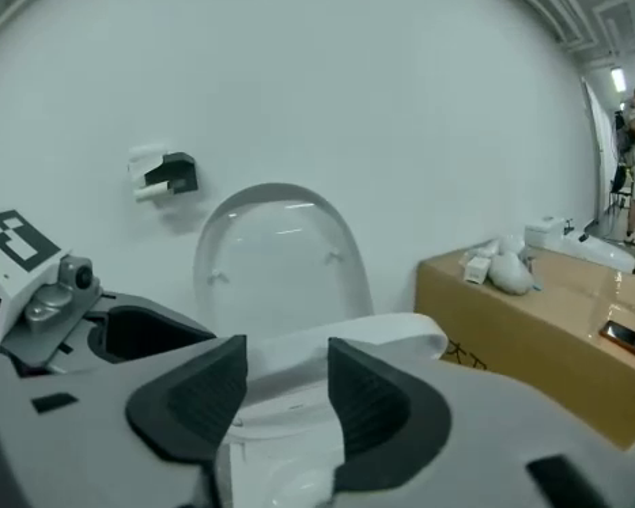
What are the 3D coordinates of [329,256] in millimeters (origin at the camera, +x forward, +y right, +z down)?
(464, 28, 5)

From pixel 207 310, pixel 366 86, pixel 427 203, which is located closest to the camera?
pixel 207 310

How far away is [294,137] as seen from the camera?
21.95 inches

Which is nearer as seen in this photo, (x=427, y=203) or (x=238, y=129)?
(x=238, y=129)

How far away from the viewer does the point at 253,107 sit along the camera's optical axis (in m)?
0.504

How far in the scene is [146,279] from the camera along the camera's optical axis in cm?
54.7

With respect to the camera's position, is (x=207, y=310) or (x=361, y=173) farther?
(x=361, y=173)

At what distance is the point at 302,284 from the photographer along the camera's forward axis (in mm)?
457

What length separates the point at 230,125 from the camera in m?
0.501

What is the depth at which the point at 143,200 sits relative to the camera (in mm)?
414

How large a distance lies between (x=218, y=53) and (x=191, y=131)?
281 millimetres

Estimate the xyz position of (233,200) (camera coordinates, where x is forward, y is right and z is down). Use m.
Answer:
(0.378, -0.168, -0.108)

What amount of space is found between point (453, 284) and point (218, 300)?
0.674 m

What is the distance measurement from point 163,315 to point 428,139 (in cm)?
90.2

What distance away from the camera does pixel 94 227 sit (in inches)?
17.81

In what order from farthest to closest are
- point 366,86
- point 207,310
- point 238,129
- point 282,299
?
point 366,86, point 238,129, point 282,299, point 207,310

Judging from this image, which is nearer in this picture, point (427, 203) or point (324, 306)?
point (324, 306)

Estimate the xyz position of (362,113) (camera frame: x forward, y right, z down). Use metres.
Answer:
(0.587, 0.160, -0.456)

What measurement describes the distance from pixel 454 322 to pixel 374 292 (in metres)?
0.292

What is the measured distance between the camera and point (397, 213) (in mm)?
705

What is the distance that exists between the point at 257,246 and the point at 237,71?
1.829ft

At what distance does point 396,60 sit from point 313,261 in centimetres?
80.0

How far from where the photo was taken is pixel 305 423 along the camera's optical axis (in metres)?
0.403
